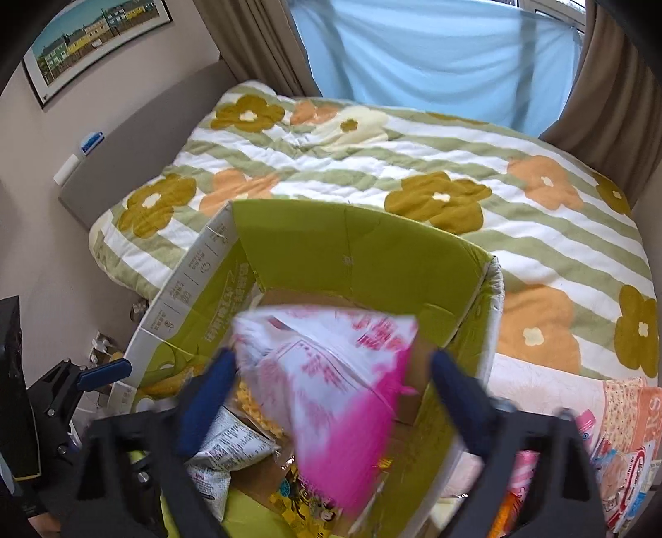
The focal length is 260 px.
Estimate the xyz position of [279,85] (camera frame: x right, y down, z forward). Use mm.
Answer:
(-265, -1025, 1007)

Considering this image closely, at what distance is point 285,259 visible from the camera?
0.866 feet

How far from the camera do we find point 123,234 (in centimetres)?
63.1

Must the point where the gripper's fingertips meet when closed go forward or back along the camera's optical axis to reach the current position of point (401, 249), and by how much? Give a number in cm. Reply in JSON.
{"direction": "forward", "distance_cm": 6.6}

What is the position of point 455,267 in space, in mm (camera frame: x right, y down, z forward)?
(92, -11, 172)

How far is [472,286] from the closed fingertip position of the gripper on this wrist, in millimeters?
116

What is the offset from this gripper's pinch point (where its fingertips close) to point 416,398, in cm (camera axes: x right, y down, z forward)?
(8.0, 7.3, 8.4)

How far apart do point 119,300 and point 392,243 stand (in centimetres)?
127.1

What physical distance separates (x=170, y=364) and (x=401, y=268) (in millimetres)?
245

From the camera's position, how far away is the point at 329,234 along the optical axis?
0.22m

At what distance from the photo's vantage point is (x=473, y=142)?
65.4 centimetres

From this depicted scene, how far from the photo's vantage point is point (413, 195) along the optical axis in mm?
596

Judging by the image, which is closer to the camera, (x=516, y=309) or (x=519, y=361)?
(x=519, y=361)

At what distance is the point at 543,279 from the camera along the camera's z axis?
0.41 meters

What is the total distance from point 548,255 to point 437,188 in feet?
1.10

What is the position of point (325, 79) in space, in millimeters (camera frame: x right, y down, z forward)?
(-30, -1090, 1039)

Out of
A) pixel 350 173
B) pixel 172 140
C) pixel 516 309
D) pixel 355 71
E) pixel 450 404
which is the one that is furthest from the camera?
pixel 355 71

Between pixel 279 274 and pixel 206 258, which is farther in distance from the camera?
pixel 279 274

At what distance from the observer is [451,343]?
0.21 m

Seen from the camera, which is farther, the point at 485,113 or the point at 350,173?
the point at 485,113

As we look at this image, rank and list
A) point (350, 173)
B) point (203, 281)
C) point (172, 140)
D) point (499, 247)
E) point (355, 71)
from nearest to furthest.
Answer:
point (203, 281) → point (499, 247) → point (350, 173) → point (172, 140) → point (355, 71)

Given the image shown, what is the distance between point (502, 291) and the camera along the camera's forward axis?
0.427ft

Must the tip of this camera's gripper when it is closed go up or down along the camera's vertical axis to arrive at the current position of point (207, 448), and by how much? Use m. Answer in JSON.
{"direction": "down", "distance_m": 0.110}

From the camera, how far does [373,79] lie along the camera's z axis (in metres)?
0.96

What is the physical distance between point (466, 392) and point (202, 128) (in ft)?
3.78

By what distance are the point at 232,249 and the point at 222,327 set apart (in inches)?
3.54

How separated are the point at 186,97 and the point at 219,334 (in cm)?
120.8
